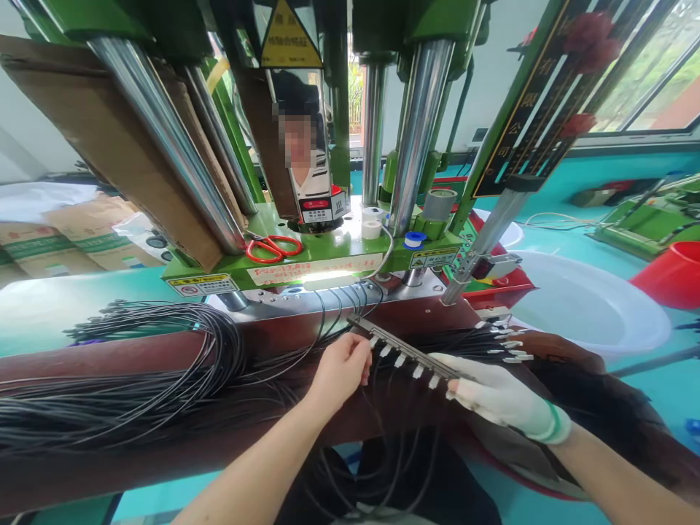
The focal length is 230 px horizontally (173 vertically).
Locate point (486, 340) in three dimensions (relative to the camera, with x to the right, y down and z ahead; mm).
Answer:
(215, 162, 368)

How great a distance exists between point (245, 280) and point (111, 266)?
68.06 inches

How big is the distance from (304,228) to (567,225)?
8.930 feet

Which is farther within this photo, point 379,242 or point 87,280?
point 87,280

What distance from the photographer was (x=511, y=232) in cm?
114.4

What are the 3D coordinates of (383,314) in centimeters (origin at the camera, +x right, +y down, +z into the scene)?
(6.0, 12.4, 41.4)

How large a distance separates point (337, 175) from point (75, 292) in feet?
2.549

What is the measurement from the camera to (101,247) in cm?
134.6

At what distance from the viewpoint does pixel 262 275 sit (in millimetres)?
334

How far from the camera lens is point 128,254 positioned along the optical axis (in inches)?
53.38

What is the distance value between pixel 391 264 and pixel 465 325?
0.618 feet

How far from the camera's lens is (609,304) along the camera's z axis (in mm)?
911

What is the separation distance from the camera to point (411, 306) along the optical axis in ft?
1.435

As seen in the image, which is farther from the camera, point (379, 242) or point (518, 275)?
point (518, 275)

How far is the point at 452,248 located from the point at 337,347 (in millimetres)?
262

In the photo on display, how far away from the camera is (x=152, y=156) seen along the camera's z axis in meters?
0.219

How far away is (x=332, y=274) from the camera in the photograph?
364mm

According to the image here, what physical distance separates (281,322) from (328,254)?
0.188 meters

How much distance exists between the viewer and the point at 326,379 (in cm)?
25.5

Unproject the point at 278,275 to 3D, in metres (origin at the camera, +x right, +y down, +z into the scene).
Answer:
(-0.107, 0.025, 0.341)

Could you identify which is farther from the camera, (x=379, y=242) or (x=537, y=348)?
(x=537, y=348)
